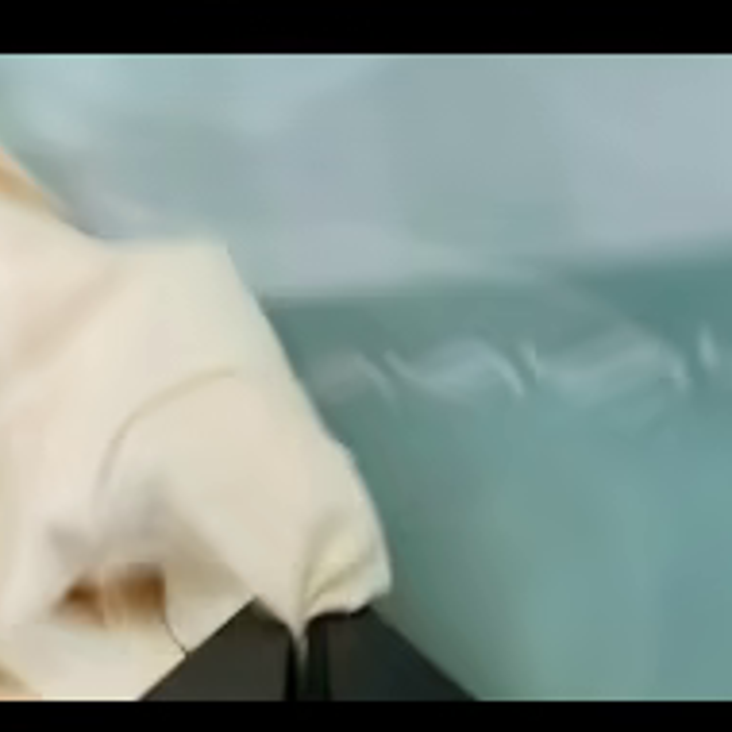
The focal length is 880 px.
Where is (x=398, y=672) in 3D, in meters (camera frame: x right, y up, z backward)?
(0.005, -0.049, -0.139)

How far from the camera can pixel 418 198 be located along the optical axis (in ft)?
0.666

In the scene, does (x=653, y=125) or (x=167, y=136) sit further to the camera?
(x=167, y=136)

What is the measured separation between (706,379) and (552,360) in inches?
1.26

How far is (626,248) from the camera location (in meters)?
0.187

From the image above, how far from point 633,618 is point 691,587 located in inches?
0.61

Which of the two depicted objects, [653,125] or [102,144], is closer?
[653,125]

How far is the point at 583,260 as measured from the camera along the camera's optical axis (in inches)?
7.58

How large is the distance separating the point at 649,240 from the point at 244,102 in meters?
0.102

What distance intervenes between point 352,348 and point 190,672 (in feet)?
0.366

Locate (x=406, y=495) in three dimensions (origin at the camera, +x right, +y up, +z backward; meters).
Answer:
(0.010, -0.034, -0.229)

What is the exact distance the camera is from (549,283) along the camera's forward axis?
198 mm

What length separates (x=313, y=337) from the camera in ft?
0.766

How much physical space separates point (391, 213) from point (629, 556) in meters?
0.095

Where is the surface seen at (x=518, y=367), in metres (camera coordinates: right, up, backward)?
(0.035, -0.001, -0.206)

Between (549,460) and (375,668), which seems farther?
(549,460)

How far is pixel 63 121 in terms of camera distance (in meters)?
0.261

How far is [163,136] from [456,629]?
153 millimetres

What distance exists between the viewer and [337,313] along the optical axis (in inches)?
8.99

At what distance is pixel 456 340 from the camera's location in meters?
0.213

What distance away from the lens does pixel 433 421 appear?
22.1cm
